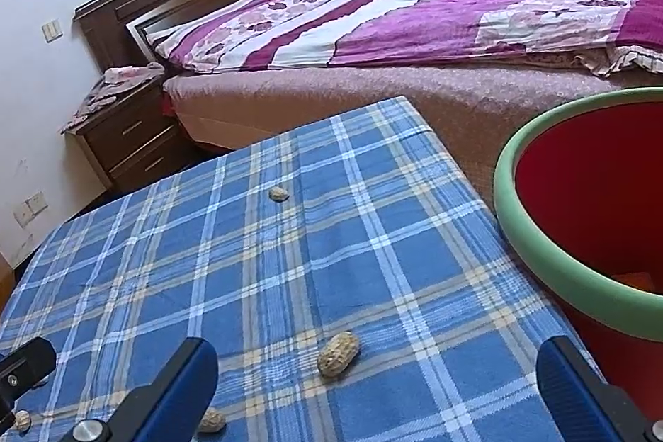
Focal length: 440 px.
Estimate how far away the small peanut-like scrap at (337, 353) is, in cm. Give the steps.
Physical size ≈ 3.0 cm
Endpoints: (322, 375), (353, 333)
Size in the image = sqrt((353 - 322)^2 + (375 - 333)^2) = 52 px
Depth = focal length * physical size / size in the image = 440 * 3.0 / 52 = 25.4 cm
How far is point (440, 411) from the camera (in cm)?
20.4
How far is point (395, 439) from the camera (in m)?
0.198
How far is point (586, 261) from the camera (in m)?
0.434
